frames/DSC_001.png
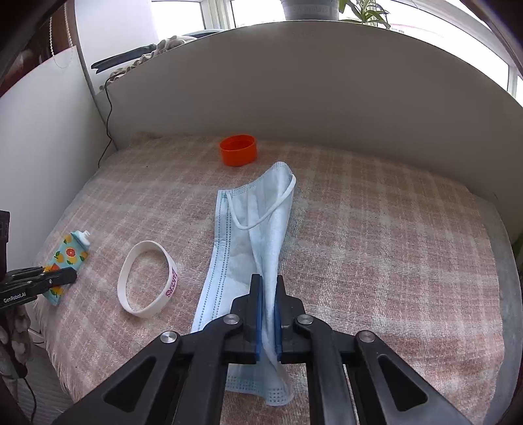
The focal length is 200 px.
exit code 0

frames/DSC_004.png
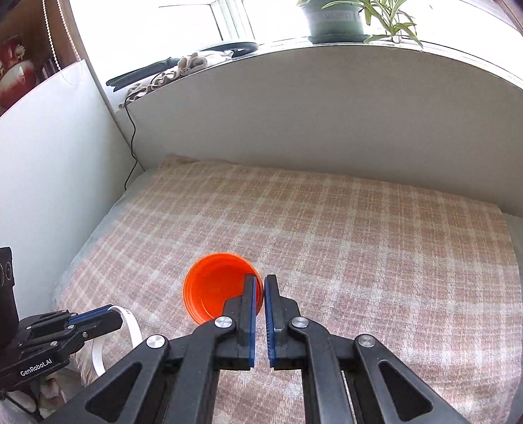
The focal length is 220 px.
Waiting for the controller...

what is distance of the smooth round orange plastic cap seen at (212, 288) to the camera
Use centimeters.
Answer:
roughly 12.9 centimeters
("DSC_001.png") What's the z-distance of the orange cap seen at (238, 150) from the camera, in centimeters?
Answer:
roughly 22.6 centimeters
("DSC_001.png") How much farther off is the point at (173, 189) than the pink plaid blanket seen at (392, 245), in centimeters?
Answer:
roughly 8.2 centimeters
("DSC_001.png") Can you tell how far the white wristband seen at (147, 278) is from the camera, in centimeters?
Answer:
roughly 15.4 centimeters
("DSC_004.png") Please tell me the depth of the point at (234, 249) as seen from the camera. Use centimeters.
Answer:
roughly 24.6 centimeters
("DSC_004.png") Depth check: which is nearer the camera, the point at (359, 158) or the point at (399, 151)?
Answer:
the point at (399, 151)
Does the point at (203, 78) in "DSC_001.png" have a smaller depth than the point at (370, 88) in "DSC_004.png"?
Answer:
nope
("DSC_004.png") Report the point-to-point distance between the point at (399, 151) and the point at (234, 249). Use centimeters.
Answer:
roughly 24.5 centimeters
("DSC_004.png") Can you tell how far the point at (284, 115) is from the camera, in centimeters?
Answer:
roughly 28.0 centimeters
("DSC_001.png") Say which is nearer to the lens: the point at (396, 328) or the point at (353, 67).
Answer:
the point at (396, 328)
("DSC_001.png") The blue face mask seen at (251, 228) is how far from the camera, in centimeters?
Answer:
roughly 15.1 centimeters
